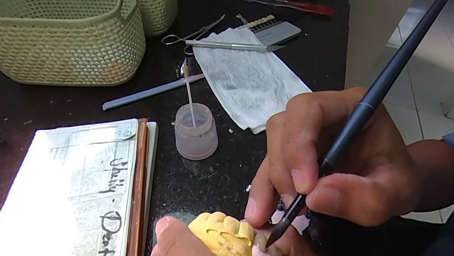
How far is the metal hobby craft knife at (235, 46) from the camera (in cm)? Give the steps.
Edge pixels: (185, 43), (281, 48)
Real span parallel to the image plane ≈ 13.5 cm
Span in the image = √((281 - 185)² + (48 - 43)²) = 96 px
Focal length ≈ 220 px
Depth = focal length × real span / span in the image = 220 × 13.5 / 96 = 30.9 cm
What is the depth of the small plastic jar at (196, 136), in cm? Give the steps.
Edge pixels: (196, 103), (196, 160)
Real span parallel to the image plane ≈ 5.2 cm
Span in the image = 160 - 103 = 57 px
Depth = focal length × real span / span in the image = 220 × 5.2 / 57 = 20.1 cm
